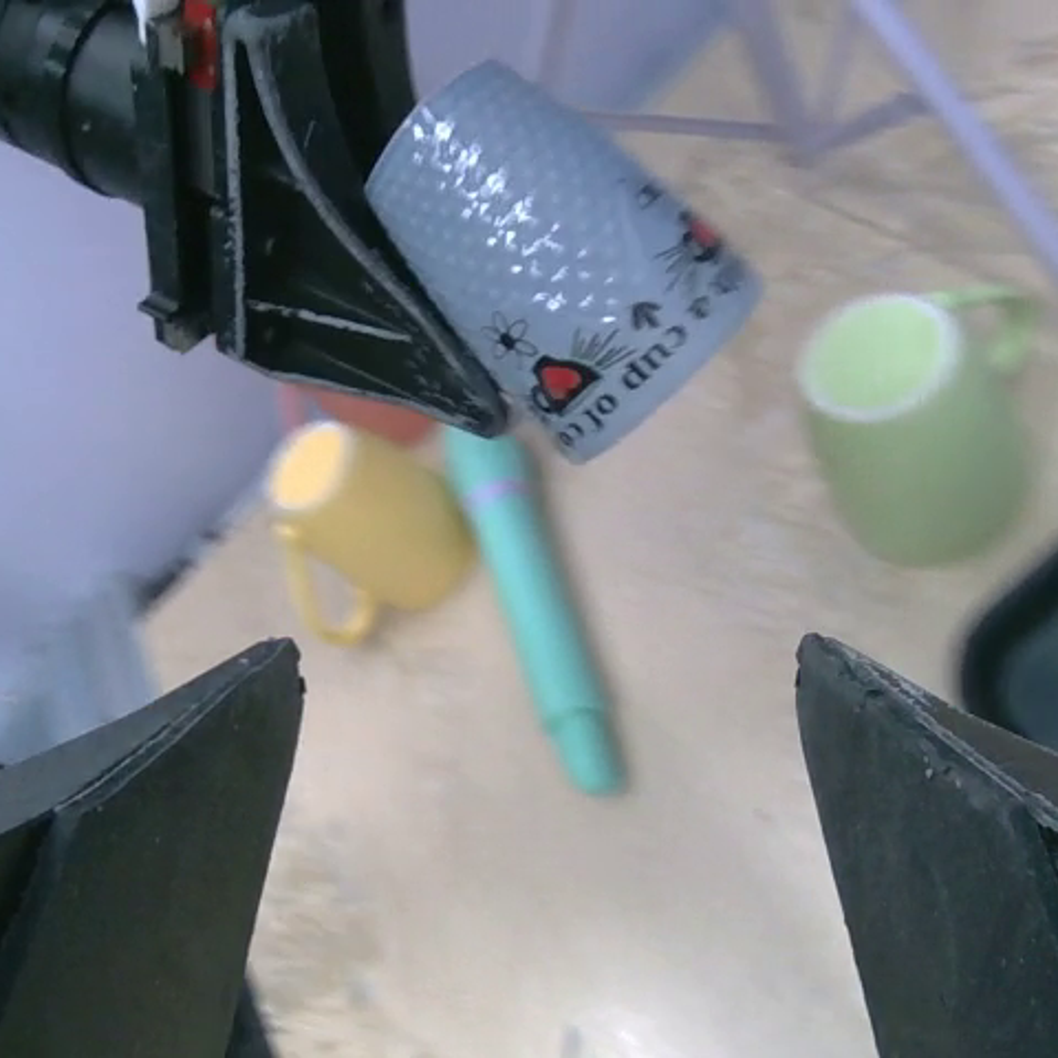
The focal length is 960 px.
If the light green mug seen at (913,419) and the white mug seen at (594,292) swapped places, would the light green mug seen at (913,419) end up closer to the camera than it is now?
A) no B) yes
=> B
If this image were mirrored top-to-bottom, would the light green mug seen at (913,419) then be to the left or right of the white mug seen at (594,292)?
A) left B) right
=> B
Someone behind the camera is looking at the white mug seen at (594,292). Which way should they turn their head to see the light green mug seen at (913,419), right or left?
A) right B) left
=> A
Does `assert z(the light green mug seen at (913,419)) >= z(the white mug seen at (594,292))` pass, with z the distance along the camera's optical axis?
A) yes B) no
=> A
